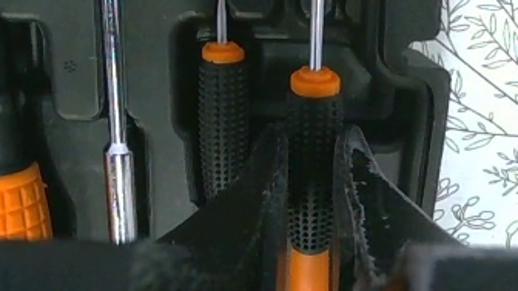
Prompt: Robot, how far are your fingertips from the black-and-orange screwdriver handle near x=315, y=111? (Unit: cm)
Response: 2.0 cm.

